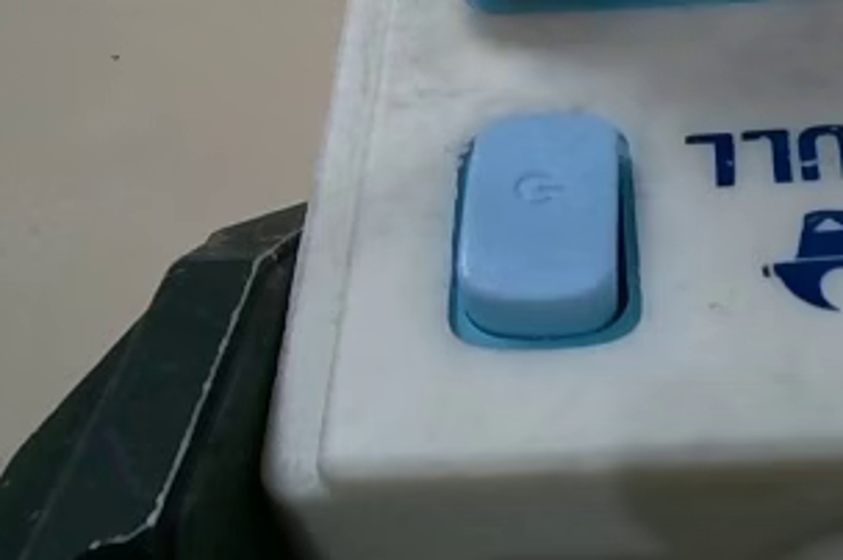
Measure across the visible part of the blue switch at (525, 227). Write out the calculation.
True size ~ 1.1 cm
Endpoints: (458, 227), (622, 227)
Size in the image = 622 - 458 = 164 px
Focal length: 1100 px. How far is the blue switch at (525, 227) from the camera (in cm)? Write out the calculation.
Distance = focal length * true size / size in the image = 1100 * 1.1 / 164 = 7.4 cm
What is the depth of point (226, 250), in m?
0.077
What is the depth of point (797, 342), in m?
0.069
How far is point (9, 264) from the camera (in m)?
0.115
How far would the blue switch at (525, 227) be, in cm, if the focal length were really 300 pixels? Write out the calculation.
Distance = focal length * true size / size in the image = 300 * 1.1 / 164 = 2.0 cm
